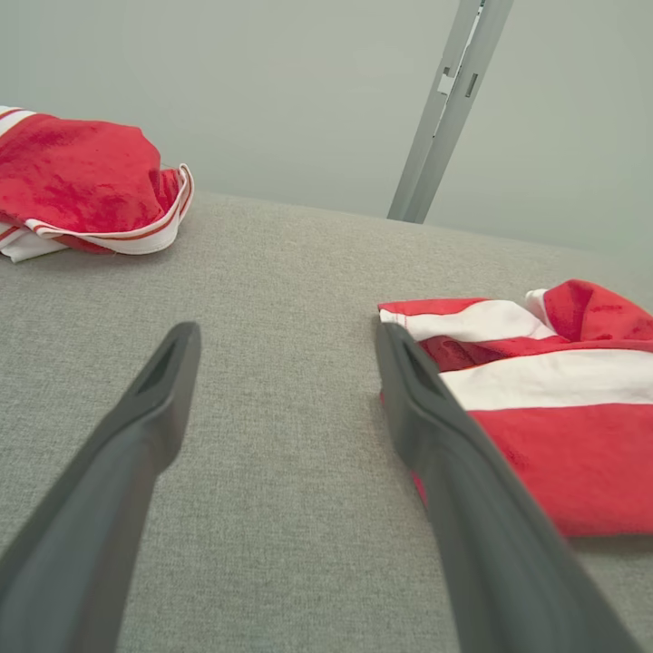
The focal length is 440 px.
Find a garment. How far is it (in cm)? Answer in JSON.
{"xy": [28, 184], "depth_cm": 30.5}
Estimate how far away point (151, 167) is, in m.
0.319
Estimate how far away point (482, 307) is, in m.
0.272
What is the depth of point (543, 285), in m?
0.409
